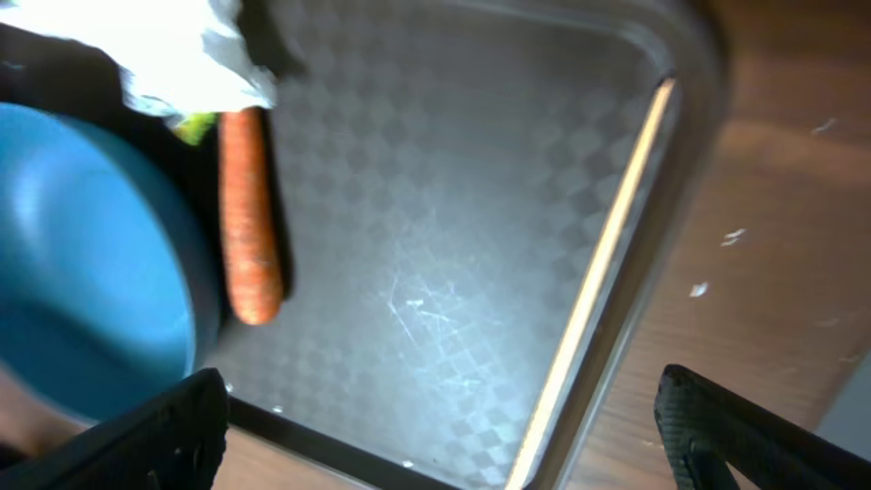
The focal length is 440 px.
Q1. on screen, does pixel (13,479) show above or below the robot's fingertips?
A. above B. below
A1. B

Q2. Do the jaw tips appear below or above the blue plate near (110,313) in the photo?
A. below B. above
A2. A

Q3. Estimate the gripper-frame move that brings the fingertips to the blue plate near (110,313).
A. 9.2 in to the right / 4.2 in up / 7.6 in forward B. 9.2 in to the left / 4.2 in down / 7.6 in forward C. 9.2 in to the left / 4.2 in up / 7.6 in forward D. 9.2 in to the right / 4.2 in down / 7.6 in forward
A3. B

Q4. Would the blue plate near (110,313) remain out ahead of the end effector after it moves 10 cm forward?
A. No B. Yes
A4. B

